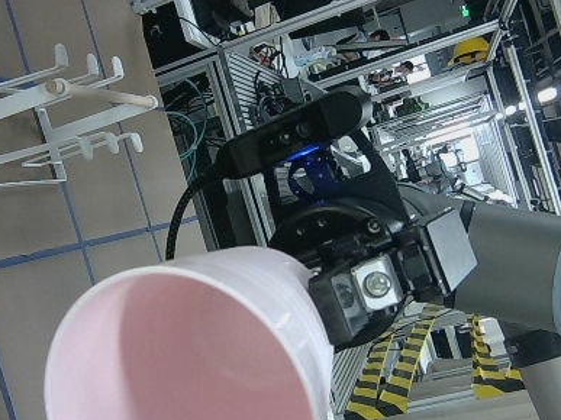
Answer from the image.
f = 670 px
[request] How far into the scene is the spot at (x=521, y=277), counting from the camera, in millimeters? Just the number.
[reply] 411
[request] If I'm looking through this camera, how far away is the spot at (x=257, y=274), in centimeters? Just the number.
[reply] 20.5
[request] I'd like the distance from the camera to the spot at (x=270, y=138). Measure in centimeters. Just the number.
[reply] 36.0
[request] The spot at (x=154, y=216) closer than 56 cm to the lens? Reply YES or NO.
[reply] NO
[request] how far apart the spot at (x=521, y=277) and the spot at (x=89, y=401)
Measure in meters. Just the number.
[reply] 0.292
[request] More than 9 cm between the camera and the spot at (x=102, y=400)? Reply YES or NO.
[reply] YES
